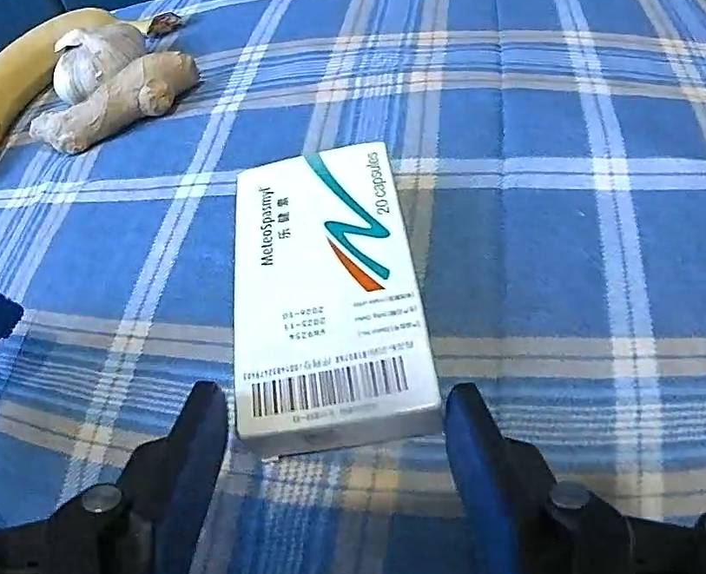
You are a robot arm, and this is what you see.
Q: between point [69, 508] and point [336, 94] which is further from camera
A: point [336, 94]
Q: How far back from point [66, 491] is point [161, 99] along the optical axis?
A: 8.3 cm
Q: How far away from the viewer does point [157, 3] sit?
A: 31.4 cm
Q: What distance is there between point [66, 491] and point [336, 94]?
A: 18.0 cm
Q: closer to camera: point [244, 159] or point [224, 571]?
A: point [224, 571]
